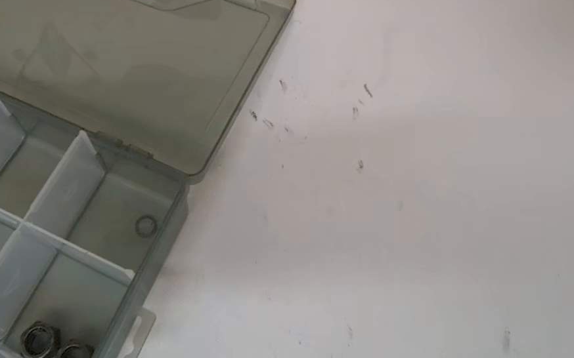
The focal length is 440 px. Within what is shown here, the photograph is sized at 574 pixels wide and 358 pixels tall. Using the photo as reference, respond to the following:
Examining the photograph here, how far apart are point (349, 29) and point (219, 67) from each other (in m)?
0.125

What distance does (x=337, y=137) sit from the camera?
1.167 feet

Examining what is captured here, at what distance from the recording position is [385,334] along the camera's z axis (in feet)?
0.980

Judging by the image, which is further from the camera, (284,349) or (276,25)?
(276,25)

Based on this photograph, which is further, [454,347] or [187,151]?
[187,151]

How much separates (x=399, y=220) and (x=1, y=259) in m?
0.260

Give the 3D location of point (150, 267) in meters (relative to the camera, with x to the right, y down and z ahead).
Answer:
(-0.084, 0.050, 0.264)

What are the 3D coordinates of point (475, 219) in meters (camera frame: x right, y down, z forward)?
(0.134, 0.027, 0.338)

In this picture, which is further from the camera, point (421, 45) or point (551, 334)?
point (421, 45)

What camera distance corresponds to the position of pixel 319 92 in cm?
37.2

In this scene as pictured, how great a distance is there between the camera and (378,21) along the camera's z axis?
0.410 metres

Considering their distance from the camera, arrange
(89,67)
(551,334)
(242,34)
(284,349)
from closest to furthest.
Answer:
(284,349)
(551,334)
(89,67)
(242,34)

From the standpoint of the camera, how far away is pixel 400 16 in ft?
1.362

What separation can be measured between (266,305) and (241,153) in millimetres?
110

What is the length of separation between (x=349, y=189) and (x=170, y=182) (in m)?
0.132

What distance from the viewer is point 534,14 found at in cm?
42.9

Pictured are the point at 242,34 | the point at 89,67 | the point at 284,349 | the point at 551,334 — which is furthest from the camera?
the point at 242,34

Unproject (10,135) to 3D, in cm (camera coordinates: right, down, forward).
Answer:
(-20.6, -3.1, 30.7)

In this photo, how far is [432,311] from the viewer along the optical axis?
308mm

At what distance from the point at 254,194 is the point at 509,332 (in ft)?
0.615

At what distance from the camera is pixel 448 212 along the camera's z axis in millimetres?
339

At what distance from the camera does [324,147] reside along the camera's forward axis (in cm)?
35.1

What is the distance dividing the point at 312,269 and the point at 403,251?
66 millimetres
